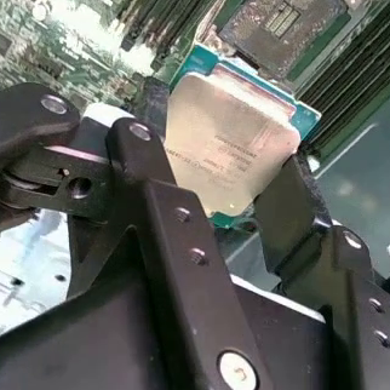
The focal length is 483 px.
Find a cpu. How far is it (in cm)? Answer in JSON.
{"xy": [234, 137], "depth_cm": 14.6}
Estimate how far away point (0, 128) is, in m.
0.09
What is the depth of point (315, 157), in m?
0.33
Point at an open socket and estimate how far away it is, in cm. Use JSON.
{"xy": [285, 10], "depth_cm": 28.3}
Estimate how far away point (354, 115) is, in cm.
31.7
